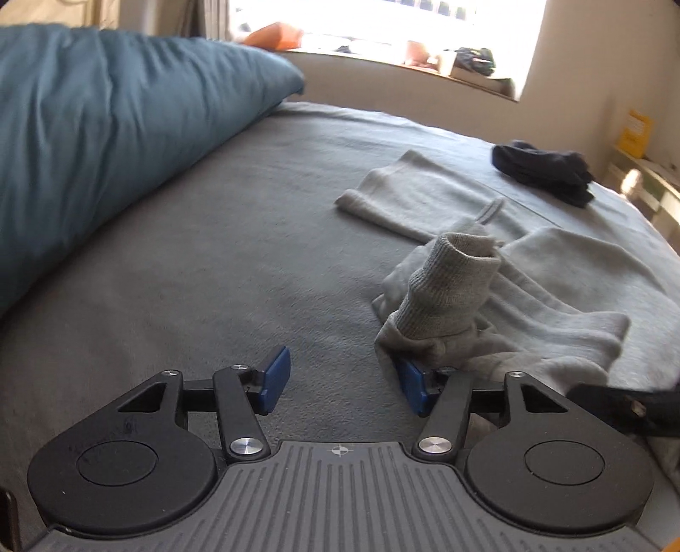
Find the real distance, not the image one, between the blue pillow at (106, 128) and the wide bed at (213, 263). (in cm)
17 cm
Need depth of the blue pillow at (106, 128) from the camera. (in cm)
20 cm
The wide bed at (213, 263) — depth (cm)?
25 cm
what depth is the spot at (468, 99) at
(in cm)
122 cm
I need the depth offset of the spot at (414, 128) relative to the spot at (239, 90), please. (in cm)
28 cm
